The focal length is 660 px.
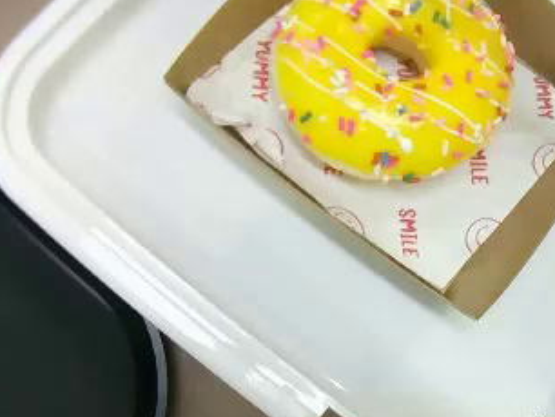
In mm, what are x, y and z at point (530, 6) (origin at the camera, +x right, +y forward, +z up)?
(102, 249, 85)

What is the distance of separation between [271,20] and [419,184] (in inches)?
3.53

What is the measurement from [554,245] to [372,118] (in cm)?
10.2

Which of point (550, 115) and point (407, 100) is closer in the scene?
point (407, 100)

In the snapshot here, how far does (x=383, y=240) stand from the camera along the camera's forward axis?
0.247 m

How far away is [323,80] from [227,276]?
0.081 meters

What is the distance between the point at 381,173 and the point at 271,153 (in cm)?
4.2

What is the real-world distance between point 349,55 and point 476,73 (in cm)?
4.7

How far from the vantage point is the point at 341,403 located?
0.771 ft

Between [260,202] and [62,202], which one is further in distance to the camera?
[260,202]

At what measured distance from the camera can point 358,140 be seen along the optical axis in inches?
9.02

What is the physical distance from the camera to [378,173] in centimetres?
23.4

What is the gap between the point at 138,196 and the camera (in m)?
0.251

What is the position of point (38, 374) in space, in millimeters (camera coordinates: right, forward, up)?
(-94, 239, -63)

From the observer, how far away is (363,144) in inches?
9.02

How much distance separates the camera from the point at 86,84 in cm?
25.5

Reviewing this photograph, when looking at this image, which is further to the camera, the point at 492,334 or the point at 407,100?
the point at 492,334

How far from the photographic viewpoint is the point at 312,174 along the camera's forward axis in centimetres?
24.7

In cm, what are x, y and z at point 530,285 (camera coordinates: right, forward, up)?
(10.4, 25.6, -3.2)

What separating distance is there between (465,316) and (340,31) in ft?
0.401

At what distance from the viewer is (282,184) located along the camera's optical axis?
0.827 ft
